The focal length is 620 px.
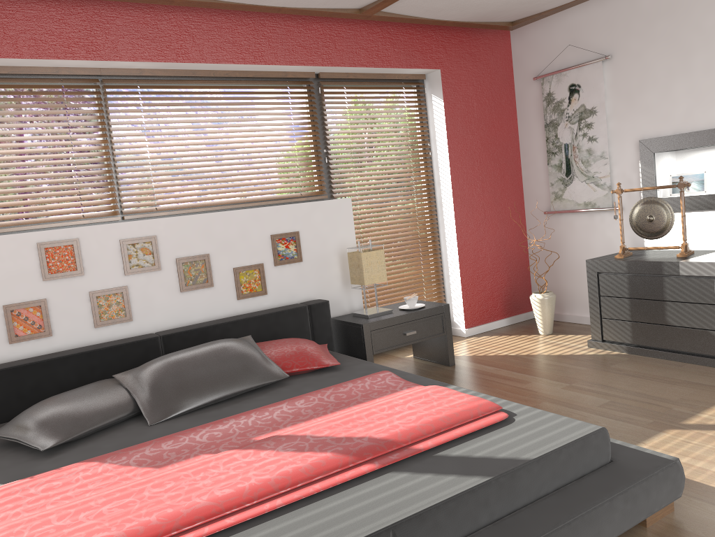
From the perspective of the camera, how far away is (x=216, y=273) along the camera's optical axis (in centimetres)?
374

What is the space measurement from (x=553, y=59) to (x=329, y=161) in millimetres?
1967

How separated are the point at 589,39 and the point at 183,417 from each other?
385 centimetres

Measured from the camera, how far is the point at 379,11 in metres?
4.08

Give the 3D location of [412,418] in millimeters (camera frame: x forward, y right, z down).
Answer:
(2260, 200, 547)

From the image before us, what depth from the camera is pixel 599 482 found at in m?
1.99

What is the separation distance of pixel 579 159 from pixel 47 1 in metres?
3.70

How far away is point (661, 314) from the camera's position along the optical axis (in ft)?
12.4

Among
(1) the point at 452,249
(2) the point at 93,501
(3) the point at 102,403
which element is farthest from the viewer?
(1) the point at 452,249

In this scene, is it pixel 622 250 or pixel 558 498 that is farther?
pixel 622 250

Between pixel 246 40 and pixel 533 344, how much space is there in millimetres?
2868

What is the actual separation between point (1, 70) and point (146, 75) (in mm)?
763

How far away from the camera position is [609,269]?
405 cm

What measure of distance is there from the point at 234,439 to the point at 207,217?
1.72 metres

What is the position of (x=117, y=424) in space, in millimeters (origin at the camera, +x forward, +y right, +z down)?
(2754, -1067, 691)

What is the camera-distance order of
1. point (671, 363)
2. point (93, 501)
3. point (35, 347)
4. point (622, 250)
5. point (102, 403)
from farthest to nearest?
point (622, 250) → point (671, 363) → point (35, 347) → point (102, 403) → point (93, 501)

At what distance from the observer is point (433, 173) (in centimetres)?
500

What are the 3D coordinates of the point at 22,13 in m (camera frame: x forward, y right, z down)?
(3.23, -1.75, -1.33)

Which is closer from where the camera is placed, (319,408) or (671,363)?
(319,408)

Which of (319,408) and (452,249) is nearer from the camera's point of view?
(319,408)

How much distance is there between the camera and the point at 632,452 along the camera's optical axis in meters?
2.18

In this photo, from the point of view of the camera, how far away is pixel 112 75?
3675mm

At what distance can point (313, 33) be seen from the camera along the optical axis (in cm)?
416
